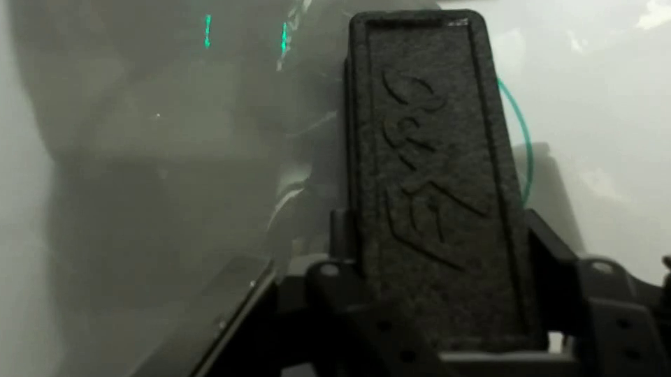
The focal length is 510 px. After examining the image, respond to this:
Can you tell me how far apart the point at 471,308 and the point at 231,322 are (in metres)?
0.064

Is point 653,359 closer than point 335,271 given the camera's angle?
Yes

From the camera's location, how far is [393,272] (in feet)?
0.442

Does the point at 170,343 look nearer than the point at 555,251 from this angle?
Yes

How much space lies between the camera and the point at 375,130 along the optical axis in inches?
6.18

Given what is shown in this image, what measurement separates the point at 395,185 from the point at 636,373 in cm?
8.0

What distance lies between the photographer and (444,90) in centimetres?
16.2

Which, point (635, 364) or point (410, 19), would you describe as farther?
point (410, 19)

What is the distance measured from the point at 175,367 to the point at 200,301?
2.1 cm

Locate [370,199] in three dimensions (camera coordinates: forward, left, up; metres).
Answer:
(0.145, -0.010, -0.003)

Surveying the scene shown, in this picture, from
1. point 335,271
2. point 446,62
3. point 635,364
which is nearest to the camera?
point 635,364

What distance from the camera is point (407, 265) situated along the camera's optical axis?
0.136m

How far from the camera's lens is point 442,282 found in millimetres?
134

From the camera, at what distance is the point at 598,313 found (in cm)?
9.7

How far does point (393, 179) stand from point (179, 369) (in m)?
0.082

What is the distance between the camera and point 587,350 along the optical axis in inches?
3.60

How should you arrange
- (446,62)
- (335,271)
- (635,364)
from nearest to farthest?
(635,364) → (335,271) → (446,62)

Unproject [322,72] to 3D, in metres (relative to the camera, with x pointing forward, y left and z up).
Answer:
(0.210, 0.005, 0.047)

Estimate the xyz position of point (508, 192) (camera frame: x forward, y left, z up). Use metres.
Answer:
(0.144, -0.049, -0.001)

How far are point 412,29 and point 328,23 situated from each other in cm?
5.6

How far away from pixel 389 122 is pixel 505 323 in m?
0.067

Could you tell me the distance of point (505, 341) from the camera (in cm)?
12.8

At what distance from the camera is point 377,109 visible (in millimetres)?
160
